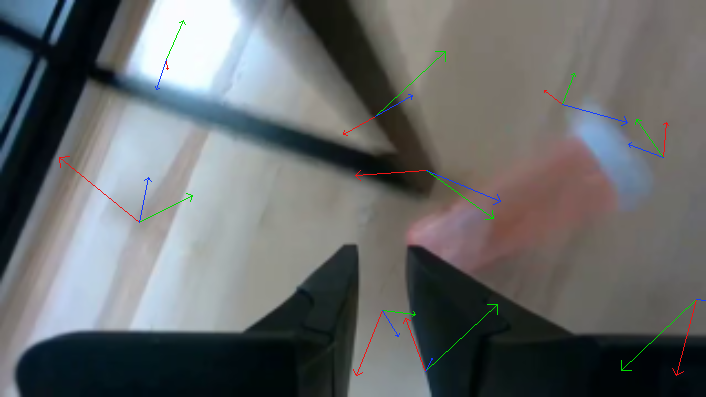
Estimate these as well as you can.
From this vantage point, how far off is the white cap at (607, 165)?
11.2 centimetres.
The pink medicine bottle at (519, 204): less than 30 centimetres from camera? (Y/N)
Y.
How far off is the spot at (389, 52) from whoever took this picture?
14.1 centimetres.
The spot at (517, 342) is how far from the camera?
5.3 centimetres.
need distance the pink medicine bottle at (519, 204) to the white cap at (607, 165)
2.9 centimetres.
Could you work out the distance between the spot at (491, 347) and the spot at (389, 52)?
11.8 centimetres.
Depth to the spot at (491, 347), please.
5.6 centimetres.
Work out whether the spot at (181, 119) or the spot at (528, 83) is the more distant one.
The spot at (181, 119).
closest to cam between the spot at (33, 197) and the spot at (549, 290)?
The spot at (549, 290).
